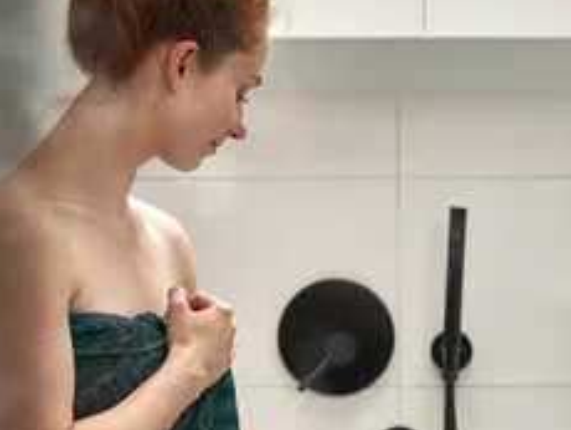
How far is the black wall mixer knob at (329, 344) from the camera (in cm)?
156.2
